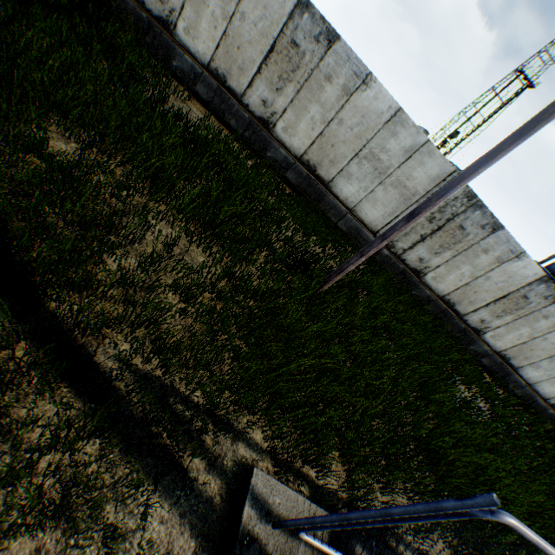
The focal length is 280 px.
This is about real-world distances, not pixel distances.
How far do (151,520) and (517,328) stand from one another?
13.0 meters

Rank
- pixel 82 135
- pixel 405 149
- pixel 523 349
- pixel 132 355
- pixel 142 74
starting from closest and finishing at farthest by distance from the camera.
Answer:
pixel 132 355 < pixel 82 135 < pixel 142 74 < pixel 405 149 < pixel 523 349

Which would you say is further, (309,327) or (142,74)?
(142,74)

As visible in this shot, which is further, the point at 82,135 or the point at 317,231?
the point at 317,231

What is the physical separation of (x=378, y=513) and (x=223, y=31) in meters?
10.4

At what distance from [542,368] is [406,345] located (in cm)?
810

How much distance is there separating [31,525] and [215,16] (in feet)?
33.8

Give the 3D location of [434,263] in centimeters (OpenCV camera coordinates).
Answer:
(557, -51, 983)

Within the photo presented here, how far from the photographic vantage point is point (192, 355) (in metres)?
3.43

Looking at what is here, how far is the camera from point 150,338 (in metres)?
3.41

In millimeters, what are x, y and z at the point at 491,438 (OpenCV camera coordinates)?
(5666, 4264, 7355)

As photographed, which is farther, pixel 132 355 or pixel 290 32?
pixel 290 32

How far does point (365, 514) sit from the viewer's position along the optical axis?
88.0 inches

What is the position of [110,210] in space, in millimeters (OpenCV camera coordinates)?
(-2364, -952, 3930)

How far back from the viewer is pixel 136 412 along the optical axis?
2871 millimetres

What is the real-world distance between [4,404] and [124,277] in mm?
1527

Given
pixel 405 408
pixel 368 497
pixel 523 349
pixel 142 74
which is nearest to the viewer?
pixel 368 497

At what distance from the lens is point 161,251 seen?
4312 mm

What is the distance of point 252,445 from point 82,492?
6.09 ft

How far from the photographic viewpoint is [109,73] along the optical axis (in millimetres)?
5902

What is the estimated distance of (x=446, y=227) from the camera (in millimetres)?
9078

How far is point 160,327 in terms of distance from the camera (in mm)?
3580

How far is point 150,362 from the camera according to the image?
3180mm
